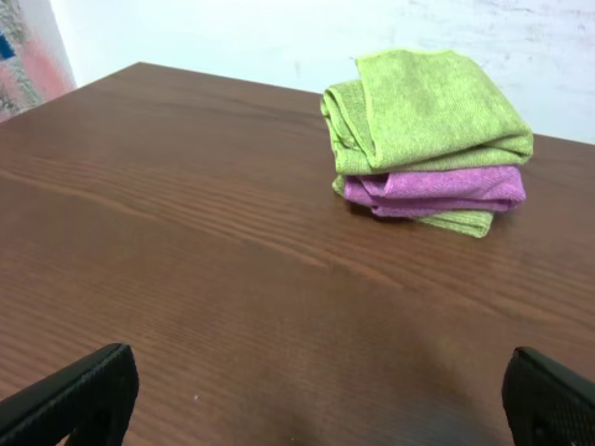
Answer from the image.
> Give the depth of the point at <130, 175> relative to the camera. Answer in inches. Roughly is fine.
The depth is 17 in.
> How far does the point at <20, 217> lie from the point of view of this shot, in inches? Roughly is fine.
It's 15 in away.
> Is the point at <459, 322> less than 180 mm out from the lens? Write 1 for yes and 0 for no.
0
